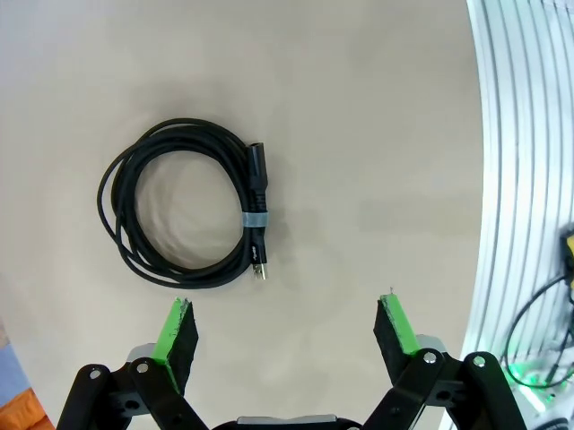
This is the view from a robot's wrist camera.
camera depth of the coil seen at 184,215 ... 26.0 centimetres
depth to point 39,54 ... 23.6 centimetres
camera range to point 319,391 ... 28.9 centimetres
